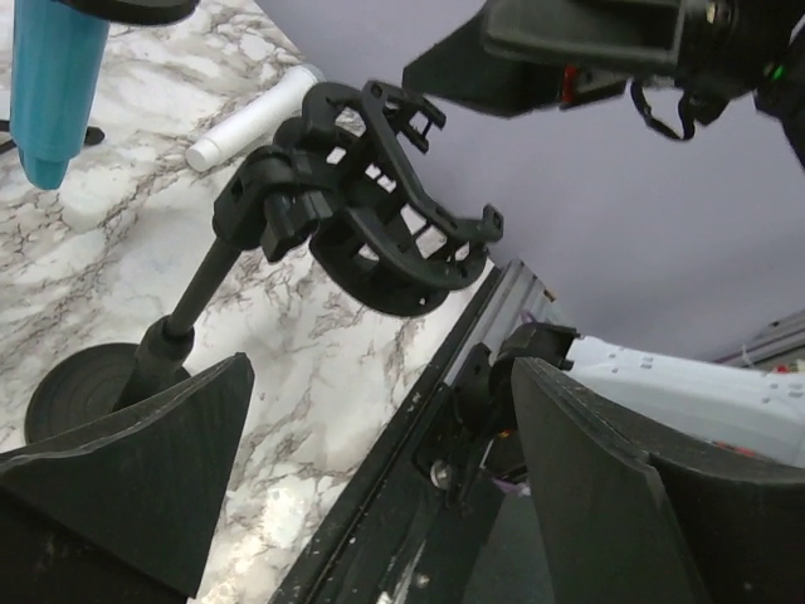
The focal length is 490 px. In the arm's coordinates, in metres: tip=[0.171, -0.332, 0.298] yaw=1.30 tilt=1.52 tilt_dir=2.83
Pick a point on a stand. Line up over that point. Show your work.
Stand: pixel (286, 195)
Spot straight below the gripper: (153, 531)
Gap right in the picture ≈ -0.039 m (measured parallel to the ground, though from here the point appears right of the landing spot)
Gap up in the picture ≈ 0.055 m
Picture right, in the arm's axes = (cos(yaw), sin(yaw)) = (cos(1.30), sin(1.30)) = (0.267, 0.964)
Picture up, in the arm's axes = (-sin(yaw), cos(yaw)) = (-0.964, 0.267)
Move = gap right × picture right + gap up × picture up = -0.039 × (0.267, 0.964) + 0.055 × (-0.964, 0.267) = (-0.063, -0.023) m
Goal = tip + move = (0.171, -0.332) + (-0.063, -0.023) = (0.108, -0.355) m
Length of the move = √((-0.063)² + (-0.023)²) = 0.067 m
Already lined up (within 0.02 m)? 0.067 ≥ 0.02, so no
